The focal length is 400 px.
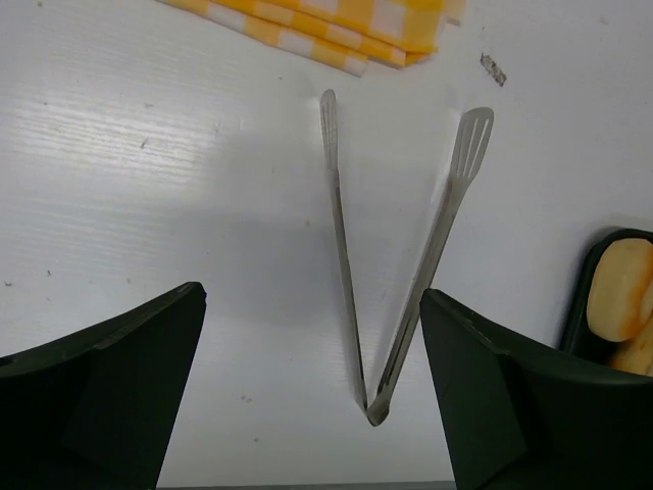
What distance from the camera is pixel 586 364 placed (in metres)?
0.076

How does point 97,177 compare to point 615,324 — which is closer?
point 97,177

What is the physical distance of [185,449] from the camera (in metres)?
0.322

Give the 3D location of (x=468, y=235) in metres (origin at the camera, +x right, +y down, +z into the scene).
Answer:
(0.124, -0.012, 0.349)

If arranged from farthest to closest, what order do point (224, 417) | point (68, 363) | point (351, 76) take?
point (224, 417) > point (351, 76) > point (68, 363)

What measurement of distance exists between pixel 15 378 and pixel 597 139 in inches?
17.28

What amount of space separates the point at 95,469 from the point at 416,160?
29.4cm

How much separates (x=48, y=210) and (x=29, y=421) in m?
0.248

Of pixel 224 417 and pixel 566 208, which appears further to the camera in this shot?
pixel 566 208

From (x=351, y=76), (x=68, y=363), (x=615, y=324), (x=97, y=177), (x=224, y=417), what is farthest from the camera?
(x=615, y=324)

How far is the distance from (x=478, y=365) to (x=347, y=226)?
232mm

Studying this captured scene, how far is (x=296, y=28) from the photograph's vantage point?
0.271 m

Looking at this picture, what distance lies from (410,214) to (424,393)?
16.8 centimetres

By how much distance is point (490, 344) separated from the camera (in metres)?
0.089

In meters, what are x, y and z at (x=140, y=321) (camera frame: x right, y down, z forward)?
(-0.049, 0.019, 0.105)

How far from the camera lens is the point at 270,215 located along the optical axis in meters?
0.303

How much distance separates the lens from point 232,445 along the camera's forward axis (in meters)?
0.332

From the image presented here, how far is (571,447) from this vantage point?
0.196 feet

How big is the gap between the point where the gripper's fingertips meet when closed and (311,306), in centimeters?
17.9

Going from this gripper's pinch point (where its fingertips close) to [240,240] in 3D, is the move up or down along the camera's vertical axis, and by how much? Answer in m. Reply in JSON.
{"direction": "up", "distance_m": 0.023}

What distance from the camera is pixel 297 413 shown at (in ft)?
1.120

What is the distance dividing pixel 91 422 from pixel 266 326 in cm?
23.8

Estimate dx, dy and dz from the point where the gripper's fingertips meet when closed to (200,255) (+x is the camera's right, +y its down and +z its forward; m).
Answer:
(-0.087, -0.012, 0.146)

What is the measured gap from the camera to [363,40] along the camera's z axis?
282 millimetres

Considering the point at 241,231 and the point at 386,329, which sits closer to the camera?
the point at 241,231

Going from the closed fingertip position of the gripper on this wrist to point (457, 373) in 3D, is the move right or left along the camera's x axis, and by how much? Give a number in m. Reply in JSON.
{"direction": "right", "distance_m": 0.042}

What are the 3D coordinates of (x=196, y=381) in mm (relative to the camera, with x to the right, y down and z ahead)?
(-102, 104, 313)
